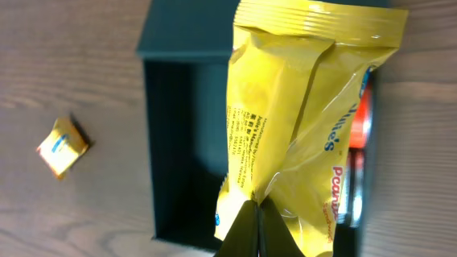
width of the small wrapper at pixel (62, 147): 6.6 centimetres.
